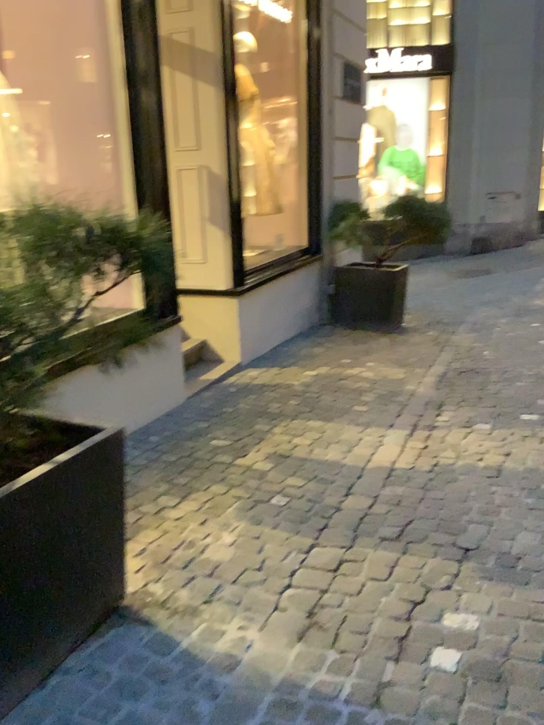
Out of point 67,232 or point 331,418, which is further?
point 331,418

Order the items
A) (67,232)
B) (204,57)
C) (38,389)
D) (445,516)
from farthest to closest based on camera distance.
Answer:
(204,57) → (445,516) → (67,232) → (38,389)

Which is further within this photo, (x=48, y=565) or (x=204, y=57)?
(x=204, y=57)

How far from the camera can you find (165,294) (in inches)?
82.0

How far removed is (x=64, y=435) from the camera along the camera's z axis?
1966 mm

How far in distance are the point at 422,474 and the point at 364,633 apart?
4.28 feet

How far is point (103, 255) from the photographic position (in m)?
2.01

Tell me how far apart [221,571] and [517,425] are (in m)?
2.13

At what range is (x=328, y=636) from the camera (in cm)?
209

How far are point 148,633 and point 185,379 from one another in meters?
2.64

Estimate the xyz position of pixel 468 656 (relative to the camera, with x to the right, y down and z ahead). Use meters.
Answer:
(0.55, 0.82, 1.94)

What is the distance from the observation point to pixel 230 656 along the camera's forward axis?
201 cm

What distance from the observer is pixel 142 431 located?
3720mm

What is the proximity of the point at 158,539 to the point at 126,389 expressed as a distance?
123 cm

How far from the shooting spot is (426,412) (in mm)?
4168

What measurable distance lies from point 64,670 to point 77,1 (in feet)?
11.0

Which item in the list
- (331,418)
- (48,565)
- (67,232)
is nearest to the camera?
(48,565)

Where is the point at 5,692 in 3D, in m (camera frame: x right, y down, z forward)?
(-0.68, 0.84, 1.74)

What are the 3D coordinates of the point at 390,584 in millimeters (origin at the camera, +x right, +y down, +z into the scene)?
(400, 752, 2350)

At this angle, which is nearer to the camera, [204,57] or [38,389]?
[38,389]

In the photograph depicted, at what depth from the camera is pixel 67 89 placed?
386 centimetres

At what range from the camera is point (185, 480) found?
3196mm

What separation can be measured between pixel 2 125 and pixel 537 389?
11.4ft
